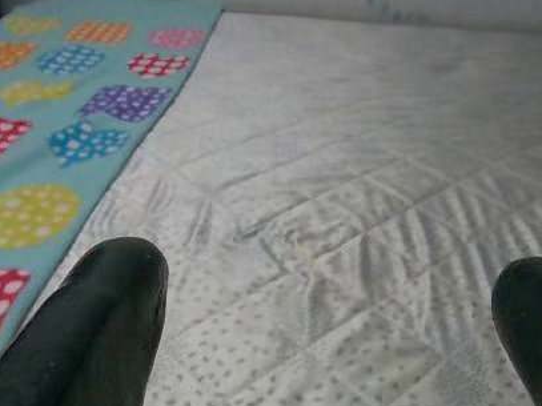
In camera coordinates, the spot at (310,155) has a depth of 35 in.
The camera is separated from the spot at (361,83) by 45 in.
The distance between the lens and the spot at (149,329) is 4 in.
